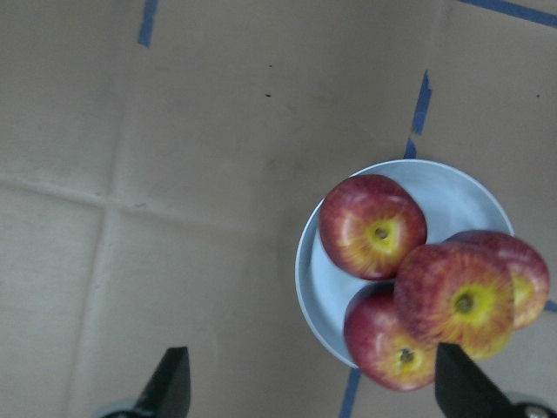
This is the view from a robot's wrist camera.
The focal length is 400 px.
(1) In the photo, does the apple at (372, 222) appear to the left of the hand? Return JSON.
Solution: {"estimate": false}
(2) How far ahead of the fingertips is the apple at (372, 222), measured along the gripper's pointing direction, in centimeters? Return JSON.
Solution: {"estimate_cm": 11.6}
